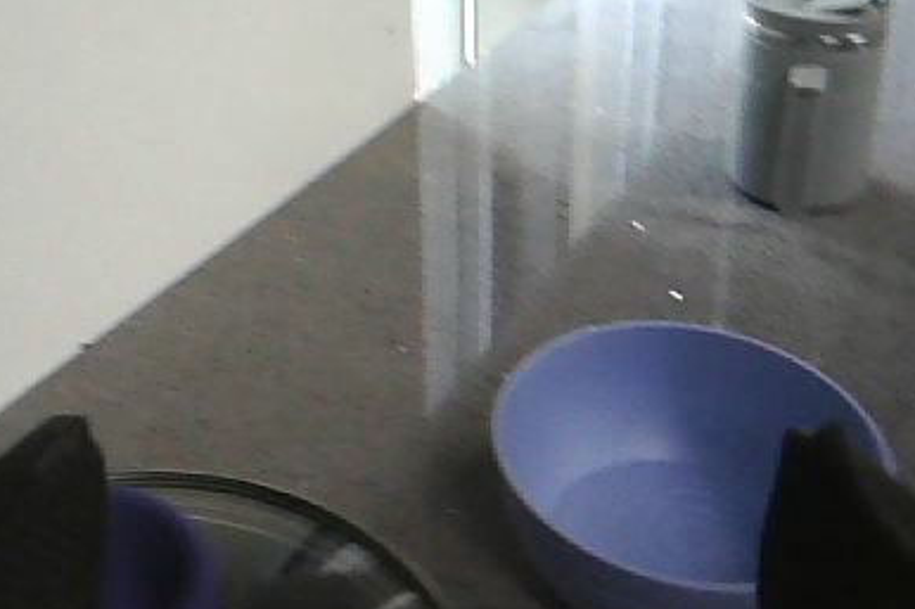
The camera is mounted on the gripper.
[request] Would the hand remain short of the lighter blue bowl @ 638,432 following a 200 mm forward move along its axis? Yes or no?
[reply] Yes
[request] left or right for the lighter blue bowl @ 638,432
[reply] right
